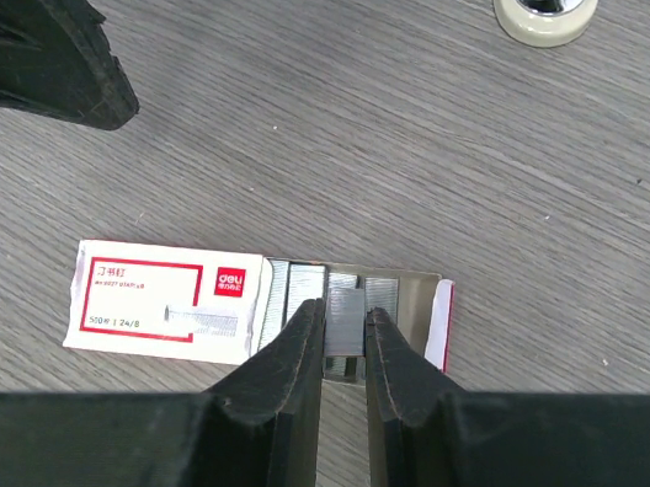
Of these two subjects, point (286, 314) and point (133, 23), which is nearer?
point (286, 314)

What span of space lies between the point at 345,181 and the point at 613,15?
121 mm

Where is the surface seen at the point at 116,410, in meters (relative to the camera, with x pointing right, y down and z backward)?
(-0.015, 0.012, -0.034)

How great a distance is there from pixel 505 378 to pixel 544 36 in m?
0.125

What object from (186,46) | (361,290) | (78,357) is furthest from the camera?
(186,46)

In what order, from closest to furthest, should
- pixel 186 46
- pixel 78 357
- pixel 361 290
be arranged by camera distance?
pixel 361 290 → pixel 78 357 → pixel 186 46

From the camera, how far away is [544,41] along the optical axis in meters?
0.177

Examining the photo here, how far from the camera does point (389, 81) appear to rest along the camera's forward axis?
0.186 metres

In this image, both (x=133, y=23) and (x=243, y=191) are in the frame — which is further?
(x=133, y=23)

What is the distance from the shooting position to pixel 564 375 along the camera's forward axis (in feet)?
0.512

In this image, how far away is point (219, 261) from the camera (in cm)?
16.8

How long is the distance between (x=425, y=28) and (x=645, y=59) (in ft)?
0.273

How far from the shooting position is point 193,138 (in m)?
0.193

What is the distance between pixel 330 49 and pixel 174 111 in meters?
0.067

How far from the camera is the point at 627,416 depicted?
32mm

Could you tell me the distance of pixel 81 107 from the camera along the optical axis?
131mm

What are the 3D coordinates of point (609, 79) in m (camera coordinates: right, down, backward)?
(0.106, -0.061, -0.175)

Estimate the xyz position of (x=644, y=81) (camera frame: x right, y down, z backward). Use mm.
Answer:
(119, -60, -173)

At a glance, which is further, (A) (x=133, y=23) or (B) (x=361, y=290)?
(A) (x=133, y=23)

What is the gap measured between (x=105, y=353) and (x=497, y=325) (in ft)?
0.466

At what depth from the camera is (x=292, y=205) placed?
7.14 inches

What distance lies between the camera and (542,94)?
0.177 metres

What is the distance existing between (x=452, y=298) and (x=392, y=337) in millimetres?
56
